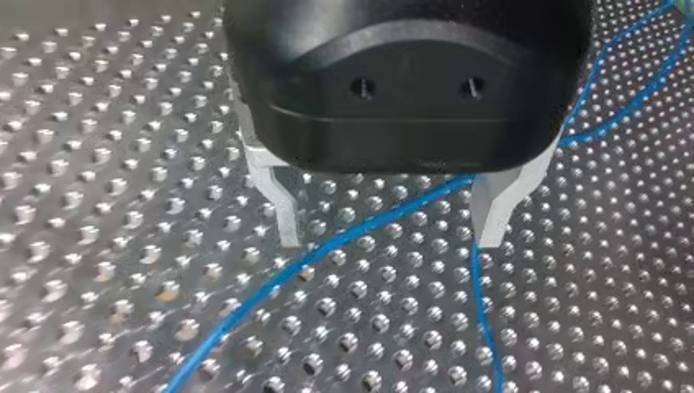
Input: How much farther into the scene does pixel column 644, row 161 lie than pixel column 126, row 290?
Output: Approx. 177 mm
Input: Let me know the depth of pixel column 328, row 344.
Output: Approx. 231 mm
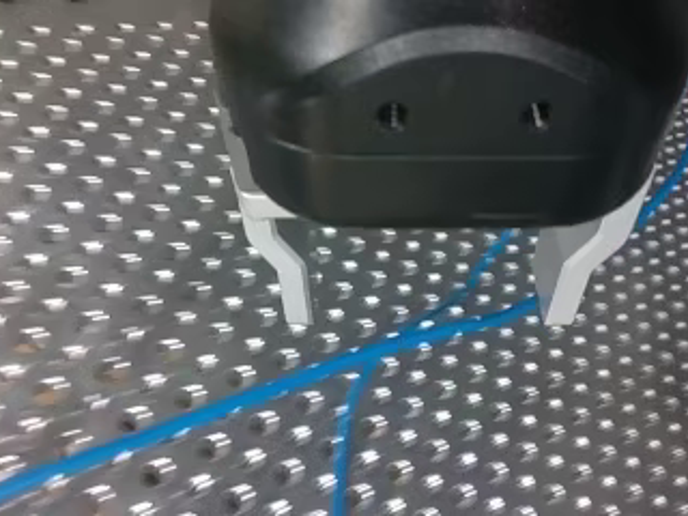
Input: How much farther into the scene does pixel column 534, row 289 lie than pixel column 138, row 418?
Output: Approx. 113 mm
Input: Let me know the depth of pixel column 276, row 379.
Output: Approx. 252 mm
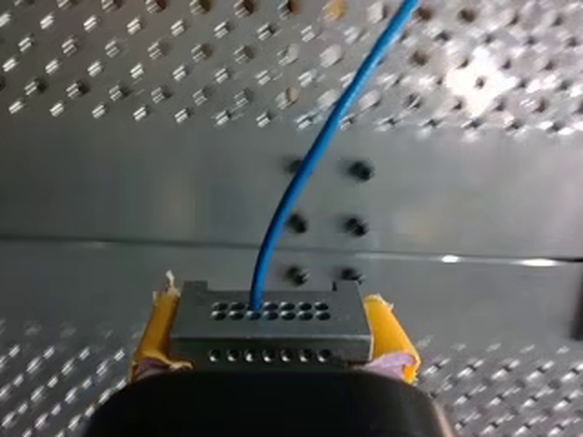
Input: Let me know the depth of pixel column 226, row 190.
Output: Approx. 280 mm
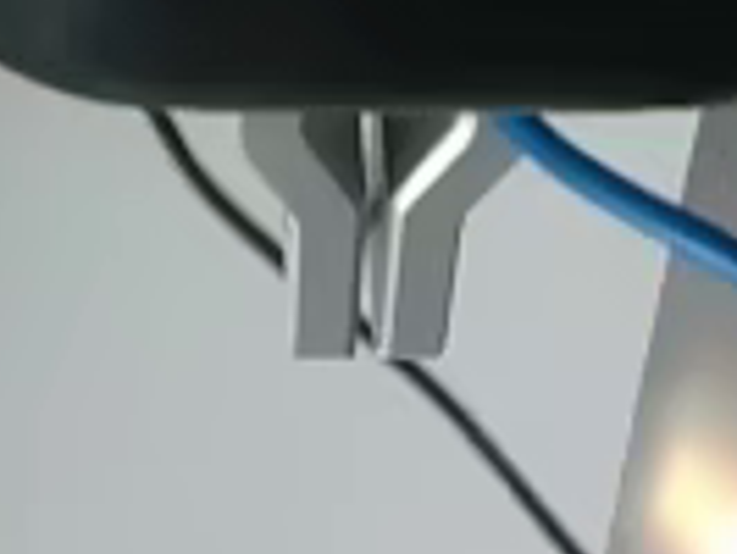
Input: Let me know the depth of pixel column 329, row 418.
Output: Approx. 1071 mm
